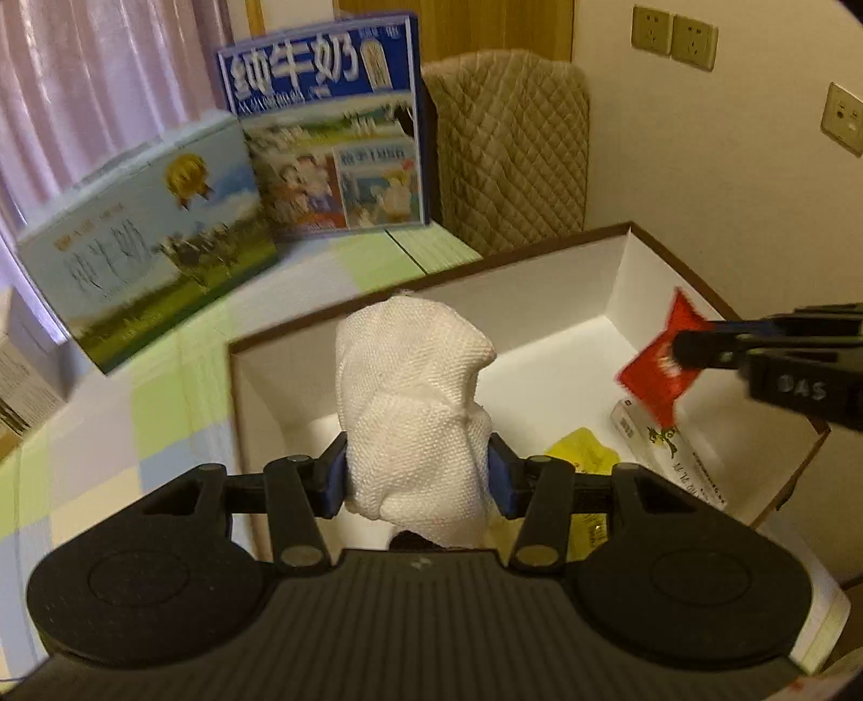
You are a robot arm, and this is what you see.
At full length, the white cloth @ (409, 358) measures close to three inches.
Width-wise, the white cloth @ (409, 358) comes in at two inches.
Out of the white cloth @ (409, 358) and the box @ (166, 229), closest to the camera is the white cloth.
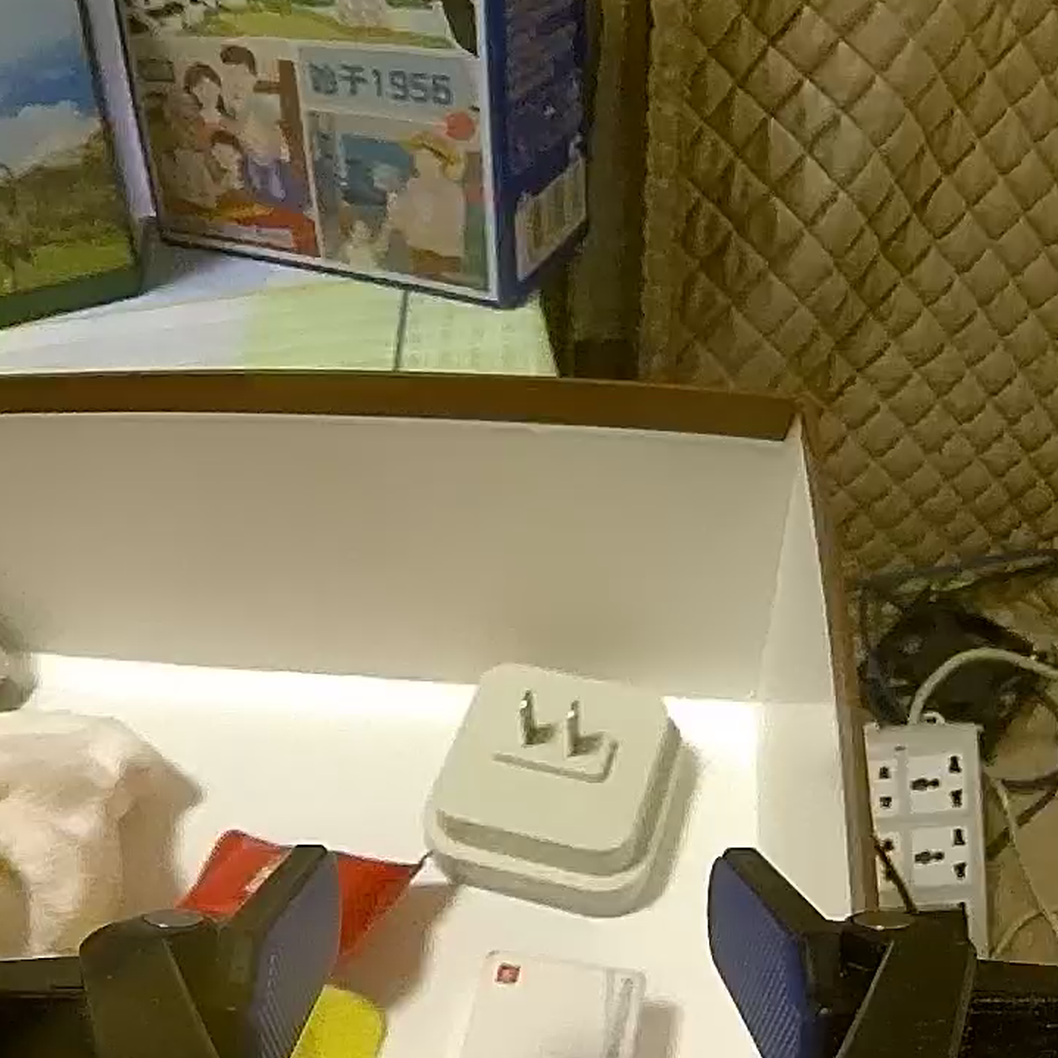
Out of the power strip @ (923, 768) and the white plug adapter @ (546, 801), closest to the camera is the white plug adapter.
